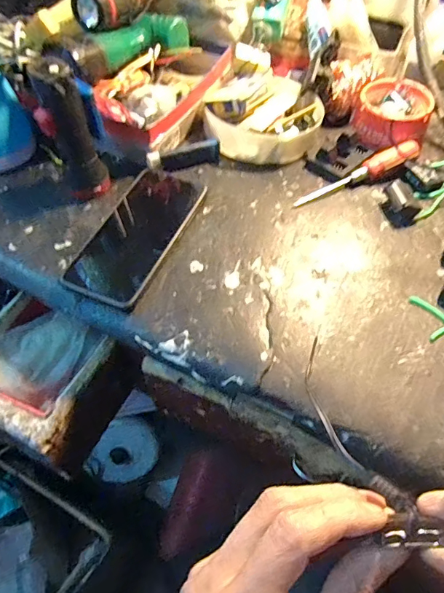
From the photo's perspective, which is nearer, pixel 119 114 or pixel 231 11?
pixel 119 114

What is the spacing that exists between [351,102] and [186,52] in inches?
8.01

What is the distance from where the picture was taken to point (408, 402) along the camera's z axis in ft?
1.064

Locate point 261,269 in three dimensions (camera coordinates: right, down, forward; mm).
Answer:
(36, -24, 391)

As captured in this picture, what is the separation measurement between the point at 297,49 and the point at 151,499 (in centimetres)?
93.5

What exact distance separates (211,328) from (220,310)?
0.019 metres

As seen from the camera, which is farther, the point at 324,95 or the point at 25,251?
the point at 324,95

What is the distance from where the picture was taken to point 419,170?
45.3 centimetres

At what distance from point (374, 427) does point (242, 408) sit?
0.121 m

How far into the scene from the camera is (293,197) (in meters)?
0.447

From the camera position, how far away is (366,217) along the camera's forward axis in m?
0.429

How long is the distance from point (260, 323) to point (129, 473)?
0.613 meters

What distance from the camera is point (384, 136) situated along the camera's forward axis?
1.574 feet

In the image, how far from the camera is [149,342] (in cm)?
36.2

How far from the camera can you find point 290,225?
1.383ft

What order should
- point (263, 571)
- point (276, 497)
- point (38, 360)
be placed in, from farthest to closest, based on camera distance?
point (38, 360)
point (276, 497)
point (263, 571)

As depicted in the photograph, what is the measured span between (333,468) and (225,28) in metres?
0.512

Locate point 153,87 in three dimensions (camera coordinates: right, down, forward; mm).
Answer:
(-71, -218, 446)

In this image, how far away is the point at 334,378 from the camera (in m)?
0.334

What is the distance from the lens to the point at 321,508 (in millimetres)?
195

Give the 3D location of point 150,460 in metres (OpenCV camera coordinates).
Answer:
(-0.142, 0.326, 0.848)

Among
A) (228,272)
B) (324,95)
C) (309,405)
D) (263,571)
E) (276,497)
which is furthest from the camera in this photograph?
(324,95)

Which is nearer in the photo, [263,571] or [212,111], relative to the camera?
[263,571]
